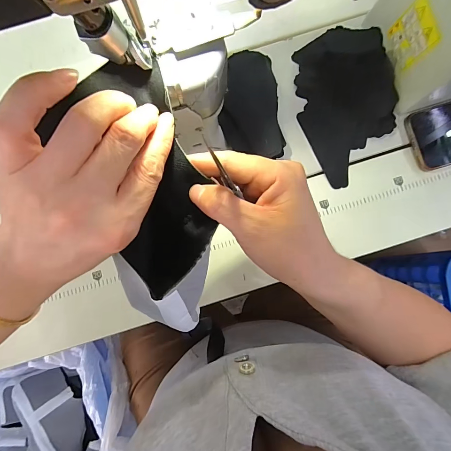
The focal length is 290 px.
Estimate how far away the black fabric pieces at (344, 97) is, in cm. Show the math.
Edge pixels: (320, 35), (347, 185)
Real span: about 18.8 cm
Apparent span = sqrt((347 - 320)^2 + (185 - 35)^2) = 152 px
Depth = focal length * real span / apparent span = 290 * 18.8 / 152 = 35.9 cm
